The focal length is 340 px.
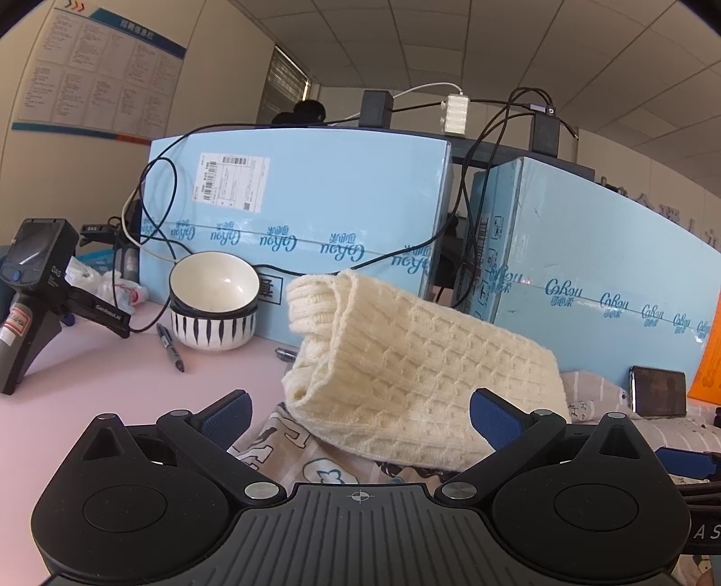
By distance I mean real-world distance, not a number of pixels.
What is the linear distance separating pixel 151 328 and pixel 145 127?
6.704 feet

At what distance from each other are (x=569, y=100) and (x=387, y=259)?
3721 millimetres

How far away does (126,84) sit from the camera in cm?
130.7

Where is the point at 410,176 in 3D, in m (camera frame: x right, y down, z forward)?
(0.054, -0.149, 0.351)

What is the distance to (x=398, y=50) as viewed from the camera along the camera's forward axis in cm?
254.1

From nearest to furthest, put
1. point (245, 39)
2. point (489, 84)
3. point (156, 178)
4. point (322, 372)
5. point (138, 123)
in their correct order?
point (322, 372) < point (156, 178) < point (138, 123) < point (245, 39) < point (489, 84)

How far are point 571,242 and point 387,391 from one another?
28.2 cm

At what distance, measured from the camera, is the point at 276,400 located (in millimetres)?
313

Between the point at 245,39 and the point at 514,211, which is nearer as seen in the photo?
the point at 514,211

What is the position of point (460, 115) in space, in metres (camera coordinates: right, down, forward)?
(0.131, -0.260, 0.380)

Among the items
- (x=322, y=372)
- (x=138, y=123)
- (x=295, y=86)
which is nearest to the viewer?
(x=322, y=372)

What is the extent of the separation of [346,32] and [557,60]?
6.231 ft

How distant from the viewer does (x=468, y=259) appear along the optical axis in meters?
0.451

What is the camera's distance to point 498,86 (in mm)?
2837

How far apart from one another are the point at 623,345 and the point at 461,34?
2913 mm

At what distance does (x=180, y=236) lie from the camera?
1.512 ft

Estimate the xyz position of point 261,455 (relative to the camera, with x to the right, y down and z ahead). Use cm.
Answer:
(-6.0, 8.7, 18.3)

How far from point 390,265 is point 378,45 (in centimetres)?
329.4

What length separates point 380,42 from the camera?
2.440 metres

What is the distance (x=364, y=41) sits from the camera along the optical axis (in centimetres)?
244.5

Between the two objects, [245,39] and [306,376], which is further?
[245,39]

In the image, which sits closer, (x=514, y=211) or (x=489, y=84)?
(x=514, y=211)

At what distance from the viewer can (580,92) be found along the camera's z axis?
2274 millimetres
